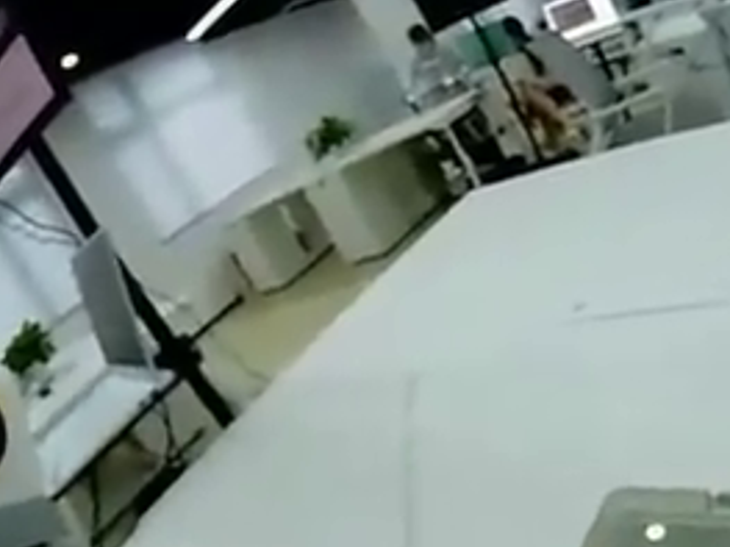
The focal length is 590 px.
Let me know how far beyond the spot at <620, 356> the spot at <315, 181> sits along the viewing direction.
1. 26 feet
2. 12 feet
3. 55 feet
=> 2
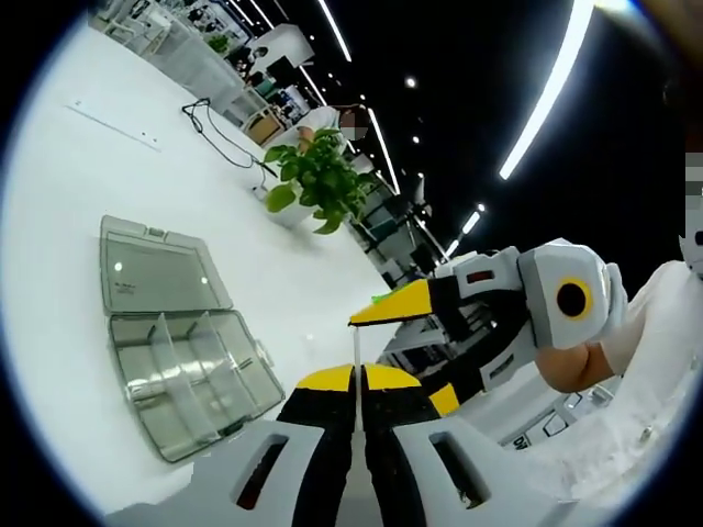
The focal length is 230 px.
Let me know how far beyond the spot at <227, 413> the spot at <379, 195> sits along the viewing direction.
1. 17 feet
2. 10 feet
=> 1
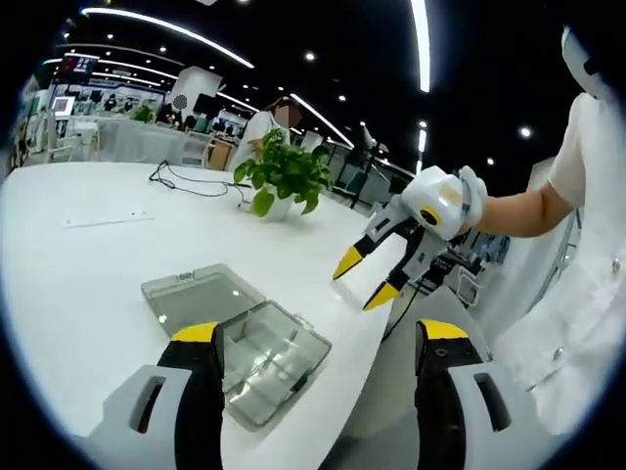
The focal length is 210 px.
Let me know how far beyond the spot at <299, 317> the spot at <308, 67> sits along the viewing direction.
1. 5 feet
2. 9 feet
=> 2
